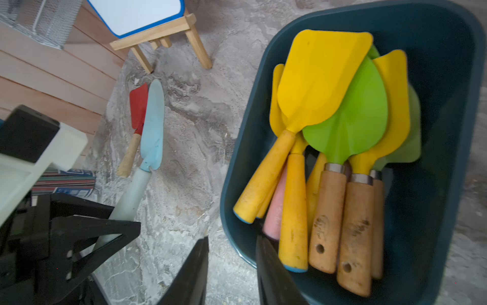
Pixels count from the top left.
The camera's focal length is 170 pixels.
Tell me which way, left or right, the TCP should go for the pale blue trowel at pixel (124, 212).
Going by the photo, left.
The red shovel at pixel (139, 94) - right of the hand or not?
No
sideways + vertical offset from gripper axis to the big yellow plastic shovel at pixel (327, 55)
You'd move 9.1 centimeters to the right and 9.1 centimeters up.
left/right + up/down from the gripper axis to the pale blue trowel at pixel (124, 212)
Aligning the claw with the pale blue trowel at pixel (124, 212) in the end effector's frame takes 12.3 centimeters to the left and 5.4 centimeters down.
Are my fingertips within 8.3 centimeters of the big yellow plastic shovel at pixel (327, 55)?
No
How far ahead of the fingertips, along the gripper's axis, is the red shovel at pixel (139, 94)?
Roughly 34.0 centimeters ahead of the tips.
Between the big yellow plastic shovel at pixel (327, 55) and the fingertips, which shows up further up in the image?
In the image, the big yellow plastic shovel at pixel (327, 55) appears further up.
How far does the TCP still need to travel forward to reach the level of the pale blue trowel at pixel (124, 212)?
It's 7.7 centimeters.
